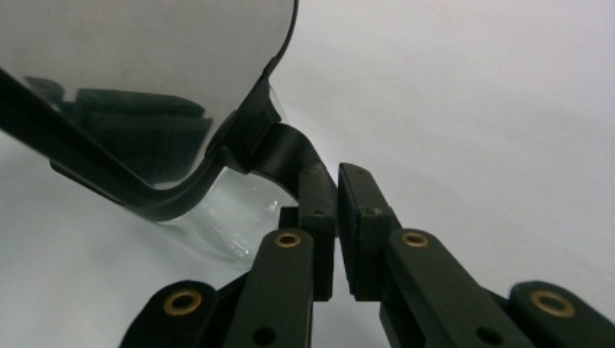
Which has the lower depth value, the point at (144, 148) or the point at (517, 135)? The point at (144, 148).
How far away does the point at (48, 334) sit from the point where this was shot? 6.9 in.
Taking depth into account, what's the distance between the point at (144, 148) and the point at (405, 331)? 2.4 in.
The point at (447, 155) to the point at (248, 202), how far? 4.4 in.
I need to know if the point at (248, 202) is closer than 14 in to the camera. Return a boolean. True
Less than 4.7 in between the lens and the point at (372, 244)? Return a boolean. True
